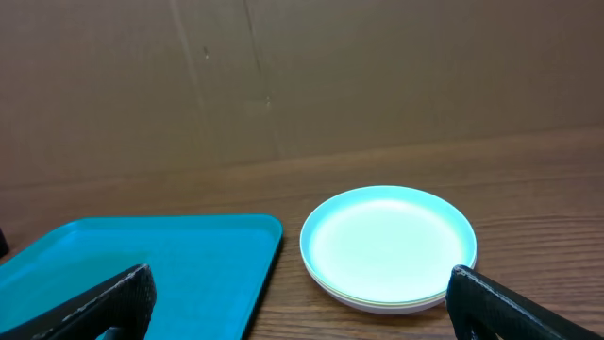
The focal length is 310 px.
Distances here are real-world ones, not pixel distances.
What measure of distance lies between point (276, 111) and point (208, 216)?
25.9 centimetres

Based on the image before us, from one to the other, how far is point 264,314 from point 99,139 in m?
0.624

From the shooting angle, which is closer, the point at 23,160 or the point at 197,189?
the point at 197,189

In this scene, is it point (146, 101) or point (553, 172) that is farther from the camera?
point (146, 101)

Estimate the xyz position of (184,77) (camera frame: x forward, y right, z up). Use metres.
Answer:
(0.614, -0.231, 0.183)

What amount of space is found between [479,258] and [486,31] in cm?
38.8

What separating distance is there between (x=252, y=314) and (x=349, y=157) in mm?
367

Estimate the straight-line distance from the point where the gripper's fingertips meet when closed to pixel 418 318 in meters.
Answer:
0.227

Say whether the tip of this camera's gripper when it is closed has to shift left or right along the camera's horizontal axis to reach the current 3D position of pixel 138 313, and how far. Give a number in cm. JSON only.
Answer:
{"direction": "left", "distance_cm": 4.5}

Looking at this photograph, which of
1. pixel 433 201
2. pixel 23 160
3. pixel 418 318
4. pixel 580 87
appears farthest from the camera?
pixel 23 160

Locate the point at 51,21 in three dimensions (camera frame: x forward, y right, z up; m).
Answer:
(0.605, -0.494, 0.294)

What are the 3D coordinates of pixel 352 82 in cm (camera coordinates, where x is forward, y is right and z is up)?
(56.9, 9.9, 16.0)

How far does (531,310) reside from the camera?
64 millimetres

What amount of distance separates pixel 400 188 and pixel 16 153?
918 millimetres

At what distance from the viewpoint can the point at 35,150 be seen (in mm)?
749

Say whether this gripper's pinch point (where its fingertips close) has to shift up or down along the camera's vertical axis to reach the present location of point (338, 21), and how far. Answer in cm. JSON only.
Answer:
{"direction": "up", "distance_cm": 29.1}

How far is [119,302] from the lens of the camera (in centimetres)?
7.7

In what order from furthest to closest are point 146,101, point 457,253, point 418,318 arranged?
point 146,101 → point 457,253 → point 418,318

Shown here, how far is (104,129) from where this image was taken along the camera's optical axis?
69.3cm

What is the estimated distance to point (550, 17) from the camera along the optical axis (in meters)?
0.478

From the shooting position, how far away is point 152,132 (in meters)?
0.677

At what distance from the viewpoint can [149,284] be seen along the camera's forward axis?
93mm

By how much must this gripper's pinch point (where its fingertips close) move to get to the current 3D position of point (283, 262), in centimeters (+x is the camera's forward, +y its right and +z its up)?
(27.1, -1.9, -7.7)

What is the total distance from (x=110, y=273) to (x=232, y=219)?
17.1 cm

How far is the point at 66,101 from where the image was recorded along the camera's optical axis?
67.6 centimetres

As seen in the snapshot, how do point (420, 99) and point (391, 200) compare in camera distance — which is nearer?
point (391, 200)

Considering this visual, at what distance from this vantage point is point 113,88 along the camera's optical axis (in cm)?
64.6
